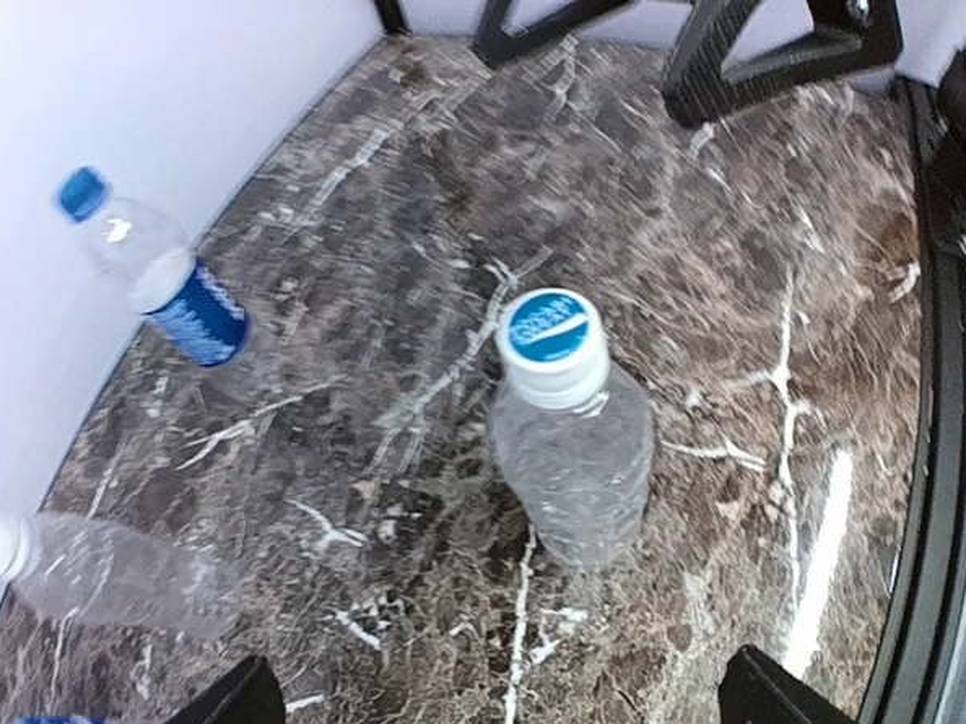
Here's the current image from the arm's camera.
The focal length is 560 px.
Prompt: Horizontal alignment with the white cap at column 553, row 345 requires moving which way, left or right?
Response: right

Prompt: How much approach distance remains between the fingertips and the white cap at column 553, row 345? Give it in m.
Response: ~0.084 metres

Prompt: How far would my fingertips travel in a straight line to get to the glossy blue label at column 202, row 321? Give it in m.
Response: ~0.332 metres

Prompt: How far off are the gripper fingertips from the unlabelled bottle at column 83, row 570? Give it in m.
Response: ~0.246 metres

